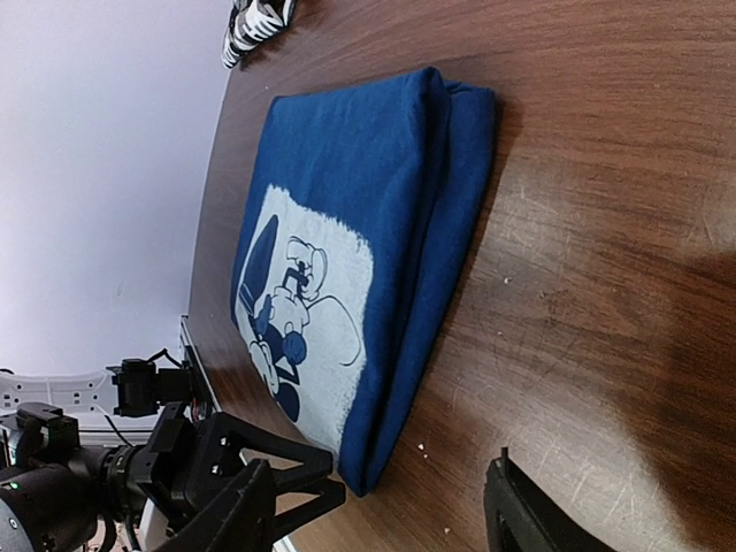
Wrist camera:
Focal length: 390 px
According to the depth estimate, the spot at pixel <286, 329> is 0.240 metres from the camera.
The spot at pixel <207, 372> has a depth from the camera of 0.534 metres.
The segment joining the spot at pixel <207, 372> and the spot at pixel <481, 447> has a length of 0.492 metres.
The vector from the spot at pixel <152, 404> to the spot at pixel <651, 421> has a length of 0.614 metres.
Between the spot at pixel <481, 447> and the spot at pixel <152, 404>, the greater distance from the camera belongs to the spot at pixel <152, 404>.
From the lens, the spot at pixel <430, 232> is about 0.165 metres away.
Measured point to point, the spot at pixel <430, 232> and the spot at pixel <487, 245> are 0.025 metres apart.
